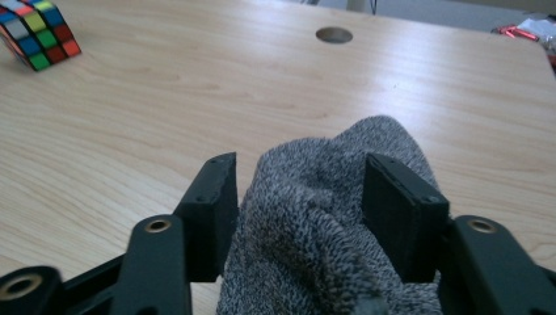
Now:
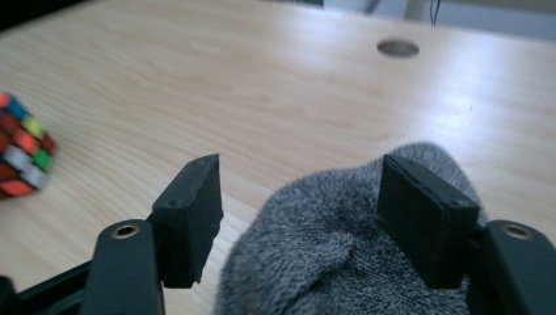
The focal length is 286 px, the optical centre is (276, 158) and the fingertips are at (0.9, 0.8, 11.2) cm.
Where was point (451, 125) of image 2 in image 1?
[380, 102]
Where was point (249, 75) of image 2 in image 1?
[196, 64]
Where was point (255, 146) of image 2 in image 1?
[206, 130]
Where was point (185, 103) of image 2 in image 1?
[134, 93]
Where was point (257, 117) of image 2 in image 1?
[206, 104]
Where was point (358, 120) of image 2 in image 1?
[299, 101]
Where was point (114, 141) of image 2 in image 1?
[61, 135]
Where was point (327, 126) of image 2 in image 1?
[271, 108]
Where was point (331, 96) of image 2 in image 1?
[274, 81]
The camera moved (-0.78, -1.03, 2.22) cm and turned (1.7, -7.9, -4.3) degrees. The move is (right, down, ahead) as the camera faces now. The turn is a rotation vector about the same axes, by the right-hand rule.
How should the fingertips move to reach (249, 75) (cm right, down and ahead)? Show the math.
In image 1: (196, 64)
Lens distortion: small
Without the rotation = (196, 64) rotated by (-1.7, 7.9, 4.3) degrees = (244, 72)
Disparity in x = 244 − 249 = -5 px, too small to triangulate
Estimated depth ≈ 32.0 cm
Right of the camera = (x − centre x) × depth ÷ focal length = (249 − 276) × 32.0 ÷ 286 = -3.0 cm
Down from the camera = (y − centre y) × depth ÷ focal length = (75 − 158) × 32.0 ÷ 286 = -9.3 cm
Offset = (right, down, depth) − fingertips = (-3.0, -9.3, 32.0) − (0.9, 0.8, 11.2) = (-3.9, -10.1, 20.8) cm
Is that point where the fingertips would close? no
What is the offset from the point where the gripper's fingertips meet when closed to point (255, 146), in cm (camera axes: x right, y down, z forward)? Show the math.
In image 1: (206, 130)
Lens distortion: small
Without the rotation = (206, 130) rotated by (-1.7, 7.9, 4.3) degrees = (249, 136)
Disparity in y = 136 − 146 = -10 px
Pixels from centre = 136 − 158 = -22 px
Depth = (focal length × move down − pixels from centre × move ahead) ÷ disparity = (286 × (-1.03) − (-22) × 2.22) ÷ (-10) = (-294.58 − (-48.84)) ÷ (-10) = -245.74 ÷ (-10) = 24.6 cm
Right of the camera = (x − centre x) × depth ÷ focal length = (255 − 276) × 24.6 ÷ 286 = -1.8 cm
Down from the camera = (y − centre y) × depth ÷ focal length = (146 − 158) × 24.6 ÷ 286 = -1.0 cm
Offset = (right, down, depth) − fingertips = (-1.8, -1.0, 24.6) − (0.9, 0.8, 11.2) = (-2.7, -1.8, 13.4) cm
Is that point where the fingertips would close? no
